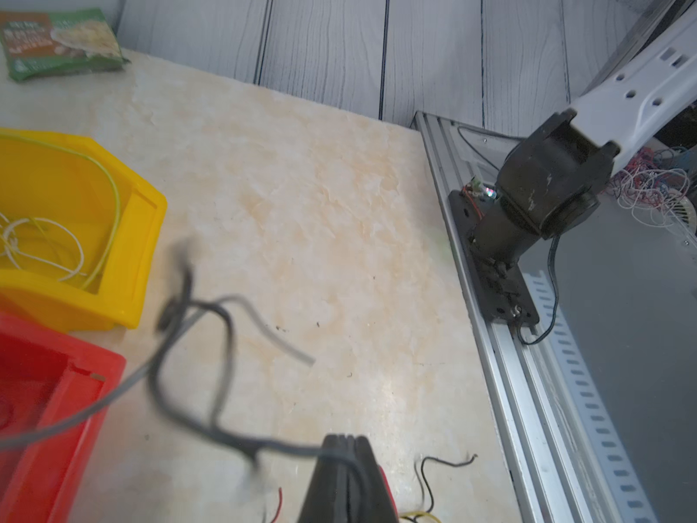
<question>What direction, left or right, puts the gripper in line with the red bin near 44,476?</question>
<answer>Left</answer>
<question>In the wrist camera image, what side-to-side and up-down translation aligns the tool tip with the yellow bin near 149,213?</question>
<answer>Left: 14.9 centimetres / up: 2.6 centimetres</answer>
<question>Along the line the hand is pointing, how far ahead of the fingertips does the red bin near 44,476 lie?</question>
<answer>Roughly 2.3 centimetres</answer>
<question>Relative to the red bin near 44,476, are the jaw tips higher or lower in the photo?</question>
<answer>Higher</answer>
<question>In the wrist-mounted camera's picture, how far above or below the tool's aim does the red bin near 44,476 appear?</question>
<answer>Down: 5.6 centimetres</answer>
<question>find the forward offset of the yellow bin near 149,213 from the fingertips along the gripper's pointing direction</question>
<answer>Roughly 16.6 centimetres</answer>
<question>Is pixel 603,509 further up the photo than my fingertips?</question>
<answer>No</answer>
